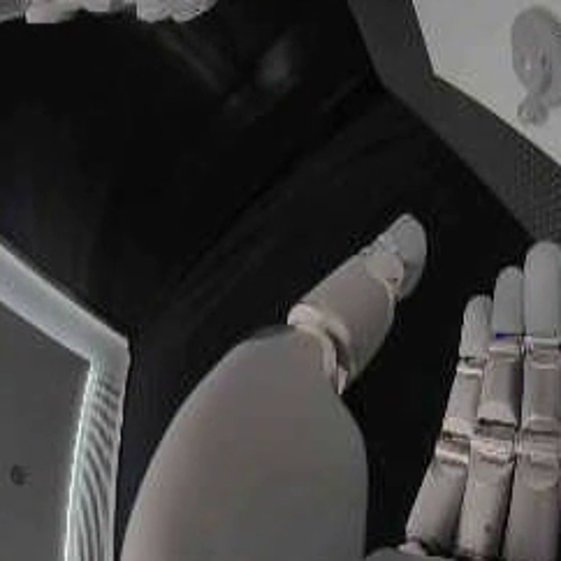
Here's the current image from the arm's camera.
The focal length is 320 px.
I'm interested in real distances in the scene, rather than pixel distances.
From the spot at pixel (x=128, y=168), how far is the spot at pixel (x=501, y=144)? Round it.
0.92 metres
Give me the direct distance from the spot at pixel (x=337, y=73) to the spot at pixel (x=170, y=96). Round it.
0.45 metres
Tell me if the spot at pixel (x=128, y=168) is nearer to the camera than 0.7 metres.
no
The spot at pixel (x=263, y=158) is further than the spot at pixel (x=170, y=96) by how much? Round it.
0.13 metres
